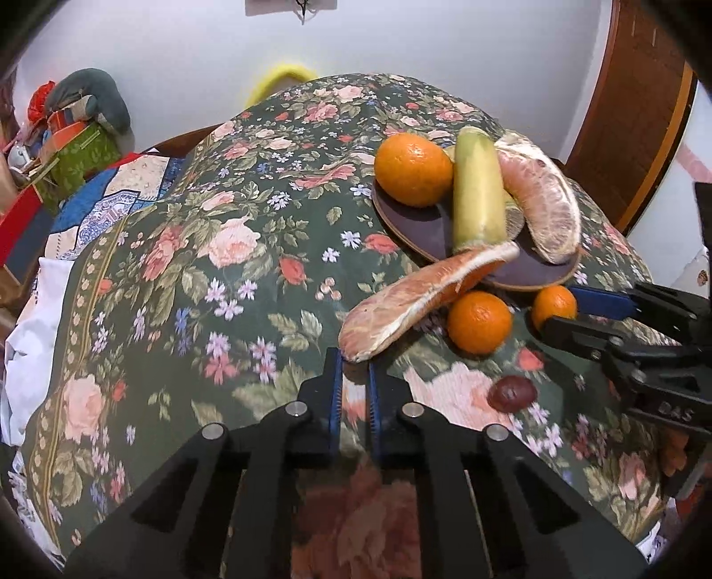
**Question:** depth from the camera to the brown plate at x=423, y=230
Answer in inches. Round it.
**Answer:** Approximately 8 in.

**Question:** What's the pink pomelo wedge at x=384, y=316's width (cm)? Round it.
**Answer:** It's about 2 cm across.

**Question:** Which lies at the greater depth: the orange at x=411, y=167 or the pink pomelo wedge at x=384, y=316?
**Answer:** The orange lies farther out.

